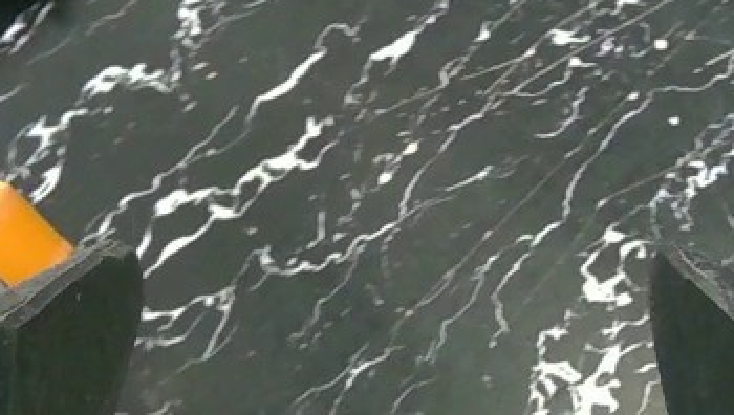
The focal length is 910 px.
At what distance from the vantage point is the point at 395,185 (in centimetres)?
51.5

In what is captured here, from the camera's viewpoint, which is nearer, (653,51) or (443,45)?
(653,51)

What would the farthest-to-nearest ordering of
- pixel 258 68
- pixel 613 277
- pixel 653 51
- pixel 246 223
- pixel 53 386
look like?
pixel 258 68 > pixel 246 223 > pixel 653 51 > pixel 613 277 > pixel 53 386

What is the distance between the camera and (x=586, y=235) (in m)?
0.474

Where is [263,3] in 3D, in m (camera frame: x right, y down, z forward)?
(-0.066, -0.132, 0.587)

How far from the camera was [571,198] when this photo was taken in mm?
484

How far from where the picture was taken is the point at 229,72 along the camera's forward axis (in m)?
0.575

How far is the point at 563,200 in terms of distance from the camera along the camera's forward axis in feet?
1.590

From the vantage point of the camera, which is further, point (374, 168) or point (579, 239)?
point (374, 168)

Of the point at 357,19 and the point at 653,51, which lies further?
the point at 357,19

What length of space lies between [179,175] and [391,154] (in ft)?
0.432

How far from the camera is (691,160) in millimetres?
472

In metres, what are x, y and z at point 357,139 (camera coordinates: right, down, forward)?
(-0.005, -0.040, 0.532)

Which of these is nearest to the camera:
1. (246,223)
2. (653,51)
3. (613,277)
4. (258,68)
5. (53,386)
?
(53,386)

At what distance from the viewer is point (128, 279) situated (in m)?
0.148

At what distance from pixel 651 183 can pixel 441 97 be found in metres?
0.131

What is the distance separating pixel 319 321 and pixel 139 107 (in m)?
0.192

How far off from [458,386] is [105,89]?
0.302 metres

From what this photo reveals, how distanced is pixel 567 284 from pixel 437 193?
0.089 metres

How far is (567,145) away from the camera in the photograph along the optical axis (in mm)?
495

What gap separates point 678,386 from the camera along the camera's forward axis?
13.2 cm

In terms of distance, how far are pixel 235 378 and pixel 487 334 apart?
13.8cm

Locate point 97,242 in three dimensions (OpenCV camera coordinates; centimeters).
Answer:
(-15.9, 2.0, 55.6)
